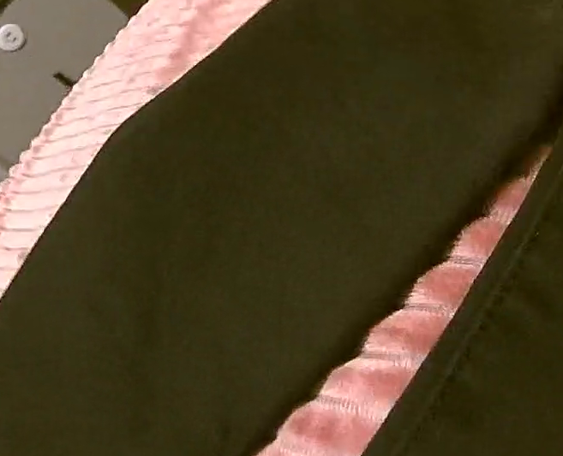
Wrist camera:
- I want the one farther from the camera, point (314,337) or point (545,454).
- point (314,337)
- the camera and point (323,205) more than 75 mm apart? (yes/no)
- Yes.
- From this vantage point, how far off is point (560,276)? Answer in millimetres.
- I'd estimate 129 mm.
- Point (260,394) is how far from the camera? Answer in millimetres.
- It's roughly 158 mm from the lens.
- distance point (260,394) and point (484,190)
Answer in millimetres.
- roughly 77 mm
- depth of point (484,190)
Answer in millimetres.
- I'd estimate 155 mm.
